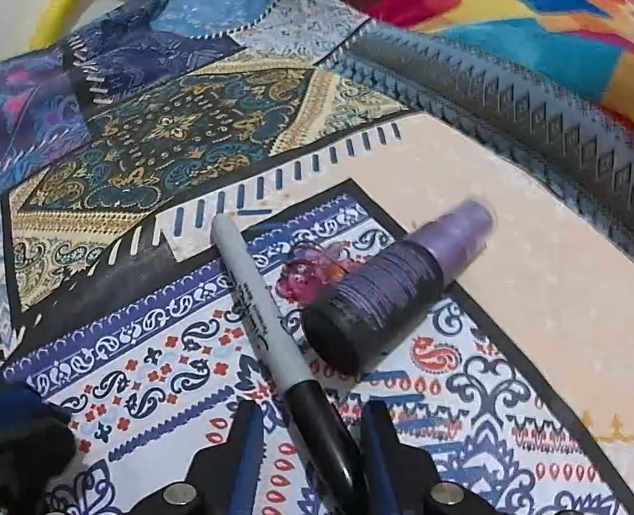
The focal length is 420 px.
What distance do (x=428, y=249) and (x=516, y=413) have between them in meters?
0.07

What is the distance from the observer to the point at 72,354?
0.494 feet

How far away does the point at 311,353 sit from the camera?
145 mm

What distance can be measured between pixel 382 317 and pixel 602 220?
0.761ft

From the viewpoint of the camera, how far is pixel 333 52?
446 mm

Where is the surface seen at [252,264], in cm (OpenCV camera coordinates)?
(-2.5, 0.2, 16.2)

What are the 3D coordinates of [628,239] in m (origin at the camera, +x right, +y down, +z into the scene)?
(0.220, -0.021, 0.239)

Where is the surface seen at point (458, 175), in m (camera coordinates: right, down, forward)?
(0.073, -0.044, 0.207)

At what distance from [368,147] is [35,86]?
1.024 feet

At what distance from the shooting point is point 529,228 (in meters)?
0.18

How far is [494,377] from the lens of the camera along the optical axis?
0.451 feet

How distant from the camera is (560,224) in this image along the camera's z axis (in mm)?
184

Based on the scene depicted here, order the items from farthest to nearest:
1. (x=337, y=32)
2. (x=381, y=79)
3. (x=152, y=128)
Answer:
(x=337, y=32)
(x=381, y=79)
(x=152, y=128)

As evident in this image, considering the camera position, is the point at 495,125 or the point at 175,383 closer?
the point at 175,383

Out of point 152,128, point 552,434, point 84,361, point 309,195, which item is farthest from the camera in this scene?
point 152,128

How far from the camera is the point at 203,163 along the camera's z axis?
230 mm

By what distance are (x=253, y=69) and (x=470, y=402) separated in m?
0.29

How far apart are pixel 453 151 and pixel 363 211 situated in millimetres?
73

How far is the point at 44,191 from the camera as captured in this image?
9.08 inches

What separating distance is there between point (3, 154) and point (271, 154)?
0.21 metres

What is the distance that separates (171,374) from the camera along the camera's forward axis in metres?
0.14

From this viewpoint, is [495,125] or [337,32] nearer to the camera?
[495,125]

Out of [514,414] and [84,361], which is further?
[84,361]
